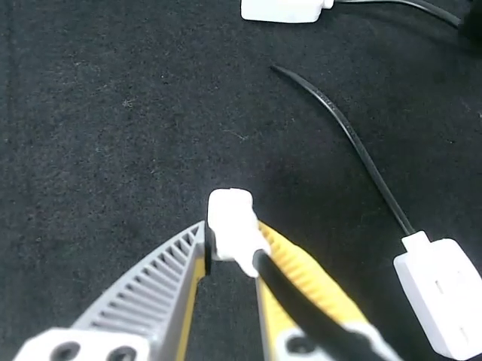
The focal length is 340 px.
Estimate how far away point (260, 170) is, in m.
0.193
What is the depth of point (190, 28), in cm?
21.5
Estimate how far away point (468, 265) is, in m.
0.158
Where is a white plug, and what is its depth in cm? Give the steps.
Location: (231, 217)
Edges: (215, 240), (257, 226)
Size in pixels = sqrt((257 - 215)^2 + (240 - 226)^2) = 44 px
Real size: about 1.6 cm
Depth = focal length * real size / size in pixels = 340 * 1.6 / 44 = 12.4 cm
